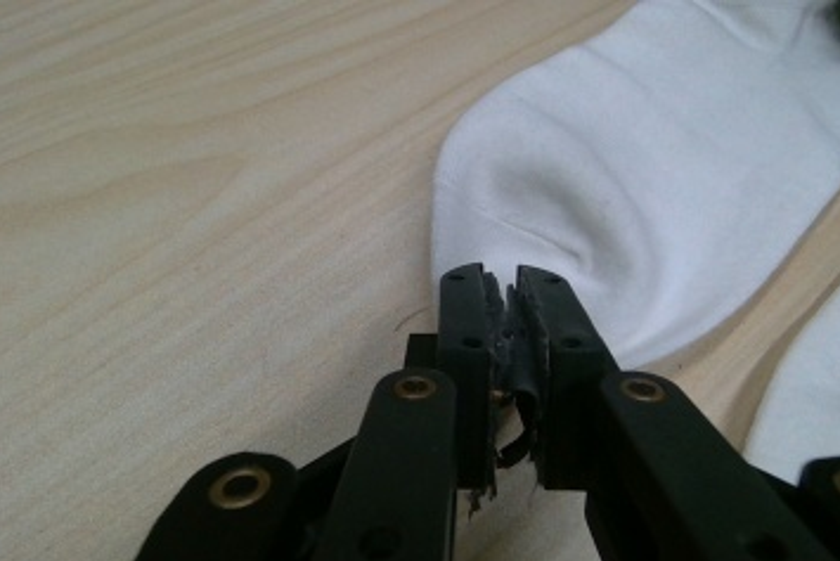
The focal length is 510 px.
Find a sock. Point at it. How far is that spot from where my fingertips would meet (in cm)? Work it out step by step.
Where the fingertips would meet: at (503, 313), depth ≈ 11.2 cm
Sock: at (647, 164), depth ≈ 12.8 cm
Ahead = object depth - fingertip depth = 12.8 - 11.2 = 1.6 cm
Right of the fingertips ≈ 3.8 cm
Down from the fingertips ≈ -3.6 cm
Total distance = sqrt(ahead^2 + right^2 + down^2) = sqrt(1.6^2 + 3.8^2 + (-3.6)^2) = 5.5 cm
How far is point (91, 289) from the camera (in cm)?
10.7
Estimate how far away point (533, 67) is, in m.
0.139
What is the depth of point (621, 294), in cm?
10.4
